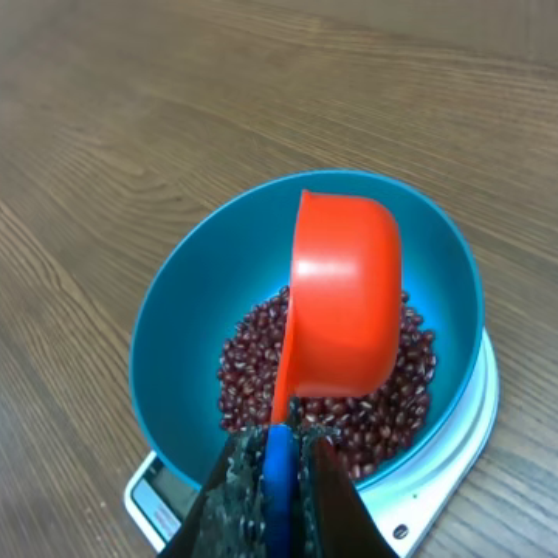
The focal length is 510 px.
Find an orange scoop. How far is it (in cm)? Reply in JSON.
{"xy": [346, 281], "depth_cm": 13.1}
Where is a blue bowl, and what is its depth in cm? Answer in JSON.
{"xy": [225, 270], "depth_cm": 29.6}
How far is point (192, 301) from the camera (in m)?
0.286
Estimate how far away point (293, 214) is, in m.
0.286
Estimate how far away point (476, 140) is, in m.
0.383
